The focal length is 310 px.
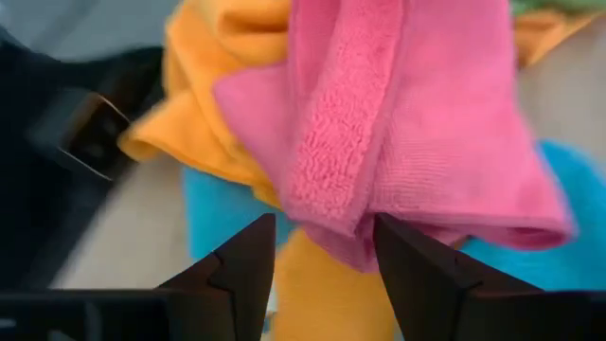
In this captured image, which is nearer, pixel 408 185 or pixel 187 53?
pixel 408 185

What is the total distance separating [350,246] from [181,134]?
0.126 m

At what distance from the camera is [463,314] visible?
0.205 feet

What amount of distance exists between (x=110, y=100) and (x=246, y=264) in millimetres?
188

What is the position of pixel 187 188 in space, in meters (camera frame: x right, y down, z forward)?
(-0.068, 0.010, 0.186)

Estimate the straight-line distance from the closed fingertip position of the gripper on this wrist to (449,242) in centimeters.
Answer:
5.5

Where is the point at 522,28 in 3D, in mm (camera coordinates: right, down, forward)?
(155, -100, 212)

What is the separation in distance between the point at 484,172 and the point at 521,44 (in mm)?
158

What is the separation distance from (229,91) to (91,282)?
142mm

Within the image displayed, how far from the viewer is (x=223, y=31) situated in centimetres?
20.2

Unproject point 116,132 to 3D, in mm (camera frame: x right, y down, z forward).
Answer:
(-123, -28, 207)

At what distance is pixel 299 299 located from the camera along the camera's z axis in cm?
14.2

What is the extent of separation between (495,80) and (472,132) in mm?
32

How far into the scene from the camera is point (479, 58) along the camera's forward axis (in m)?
0.139

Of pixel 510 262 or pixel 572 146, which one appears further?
pixel 572 146

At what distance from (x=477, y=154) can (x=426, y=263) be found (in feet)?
0.213

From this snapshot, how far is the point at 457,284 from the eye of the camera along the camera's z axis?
0.064 m

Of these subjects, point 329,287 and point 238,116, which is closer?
point 329,287

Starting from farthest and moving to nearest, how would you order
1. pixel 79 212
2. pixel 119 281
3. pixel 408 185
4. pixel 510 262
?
1. pixel 79 212
2. pixel 119 281
3. pixel 510 262
4. pixel 408 185

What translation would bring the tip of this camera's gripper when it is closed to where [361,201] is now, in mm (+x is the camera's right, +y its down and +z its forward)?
(12, -8, 2)

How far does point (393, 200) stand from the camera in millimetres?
114

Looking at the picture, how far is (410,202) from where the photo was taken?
4.45 inches

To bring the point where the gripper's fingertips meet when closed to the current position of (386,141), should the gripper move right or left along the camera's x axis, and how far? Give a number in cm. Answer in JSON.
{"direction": "right", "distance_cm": 2.4}

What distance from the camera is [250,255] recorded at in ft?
0.249

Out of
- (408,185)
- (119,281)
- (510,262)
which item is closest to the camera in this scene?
(408,185)

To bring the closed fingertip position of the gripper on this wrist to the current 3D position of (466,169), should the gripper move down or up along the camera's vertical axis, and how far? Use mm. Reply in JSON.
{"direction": "up", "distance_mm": 20}

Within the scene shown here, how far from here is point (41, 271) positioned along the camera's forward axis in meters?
0.192
